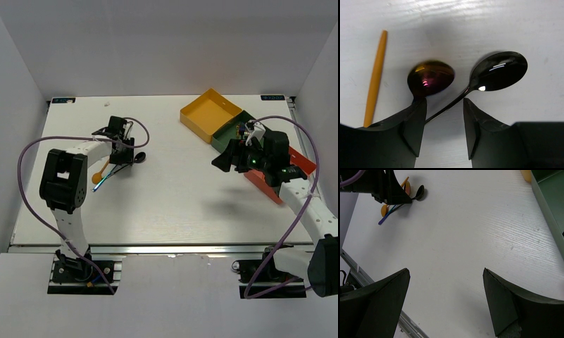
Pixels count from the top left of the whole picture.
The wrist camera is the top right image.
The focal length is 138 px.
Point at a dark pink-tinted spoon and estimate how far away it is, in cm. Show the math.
Pixel: (430, 77)
Edge pixels: (408, 86), (452, 68)
Size in pixels = √((452 − 408)² + (86 − 68)²) = 48 px
Actual size ≈ 4.4 cm
Distance = focal length × actual size ÷ size in pixels = 138 × 4.4 ÷ 48 = 12.7 cm
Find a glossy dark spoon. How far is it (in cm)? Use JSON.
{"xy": [499, 72], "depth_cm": 12.9}
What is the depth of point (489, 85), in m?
0.137
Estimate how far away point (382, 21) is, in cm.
11.6
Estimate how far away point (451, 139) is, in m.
0.178
